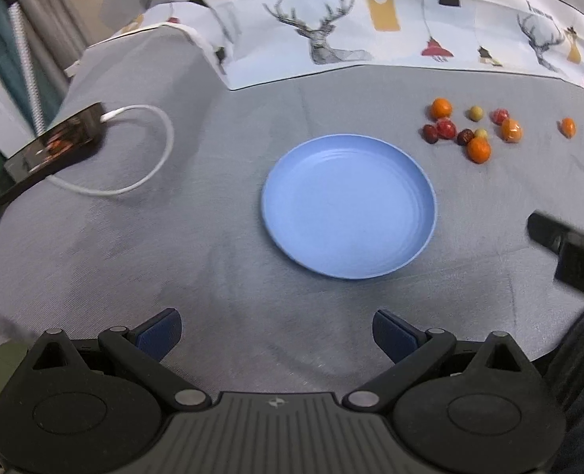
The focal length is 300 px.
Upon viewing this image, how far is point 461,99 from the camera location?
430mm

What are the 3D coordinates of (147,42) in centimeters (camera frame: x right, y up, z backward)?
(-21.0, 29.1, -32.7)

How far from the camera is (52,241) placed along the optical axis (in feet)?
0.58

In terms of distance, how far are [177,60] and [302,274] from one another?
0.34m

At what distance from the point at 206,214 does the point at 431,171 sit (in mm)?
296

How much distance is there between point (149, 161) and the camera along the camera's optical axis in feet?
0.79

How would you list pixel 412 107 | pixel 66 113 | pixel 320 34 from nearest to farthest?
pixel 66 113 < pixel 412 107 < pixel 320 34

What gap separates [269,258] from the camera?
0.31 meters

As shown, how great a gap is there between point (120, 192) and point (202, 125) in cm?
20.8

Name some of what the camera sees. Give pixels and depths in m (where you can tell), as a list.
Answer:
- black smartphone (55,142): 0.206 m
- round pale-blue plastic plate (350,205): 0.338 m
- white charging cable (170,137)

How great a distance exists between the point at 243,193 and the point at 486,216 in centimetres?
31.4

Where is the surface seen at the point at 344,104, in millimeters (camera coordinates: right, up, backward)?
(87, 218, -447)

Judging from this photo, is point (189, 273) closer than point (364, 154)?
Yes

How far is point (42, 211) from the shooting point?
0.18m

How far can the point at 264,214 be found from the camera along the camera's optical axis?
0.32 metres

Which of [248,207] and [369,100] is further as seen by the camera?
[369,100]

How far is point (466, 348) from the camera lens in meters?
0.08

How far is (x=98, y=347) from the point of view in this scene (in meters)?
0.08
